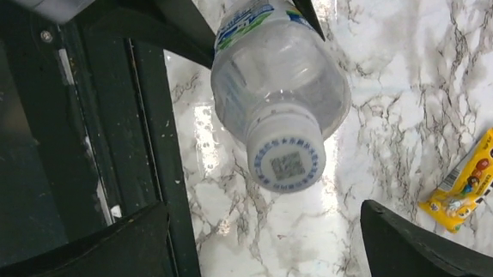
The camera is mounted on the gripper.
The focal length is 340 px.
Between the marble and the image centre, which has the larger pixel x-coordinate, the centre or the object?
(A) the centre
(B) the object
B
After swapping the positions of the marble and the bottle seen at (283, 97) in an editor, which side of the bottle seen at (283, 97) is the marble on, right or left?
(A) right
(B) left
B
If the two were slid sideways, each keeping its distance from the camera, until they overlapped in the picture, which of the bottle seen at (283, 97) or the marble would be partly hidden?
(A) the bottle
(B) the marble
B
